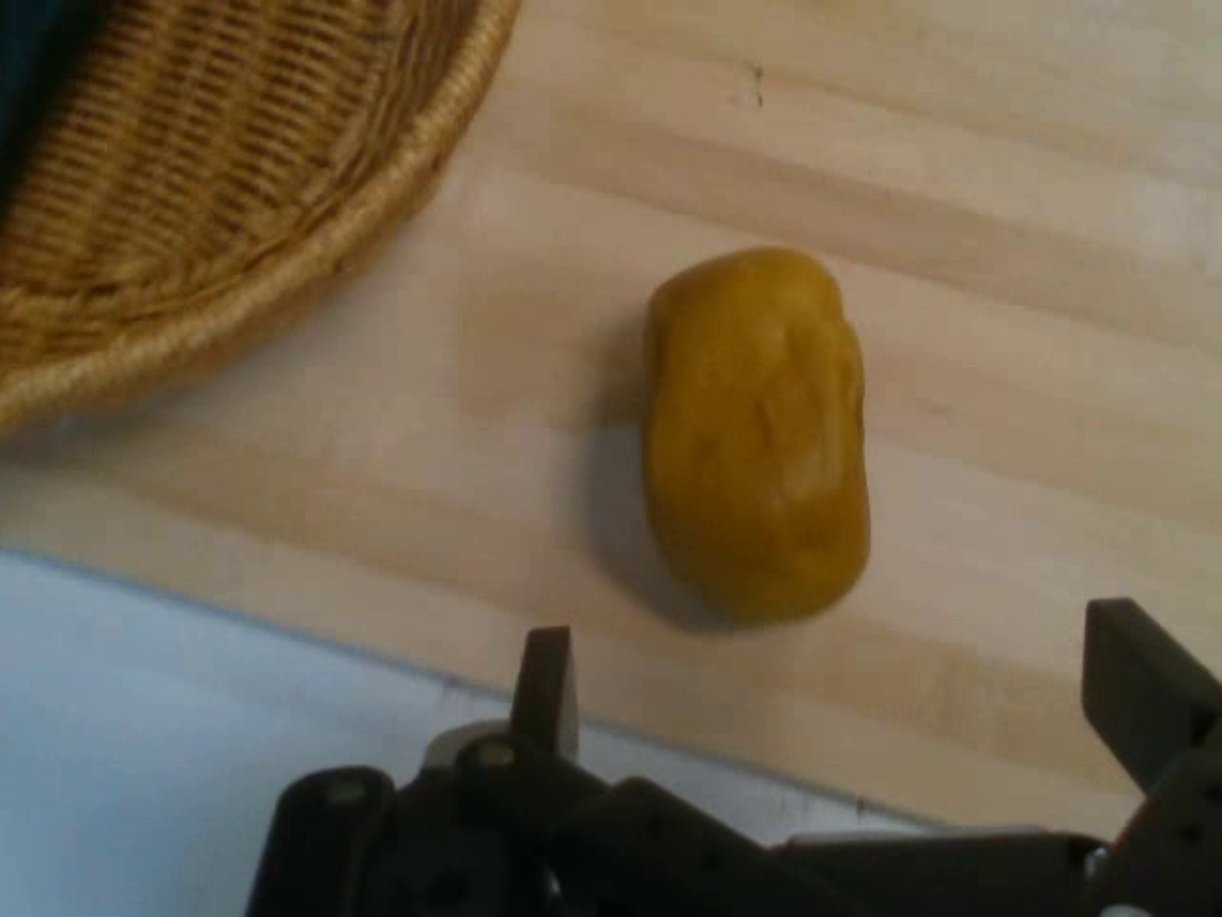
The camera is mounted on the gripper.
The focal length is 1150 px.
1. Grasp planning: width of the potato?
4.9 cm.
2. How long does the potato measure from end to end?
8.5 cm.
3. Depth to the potato, please.
24.7 cm.
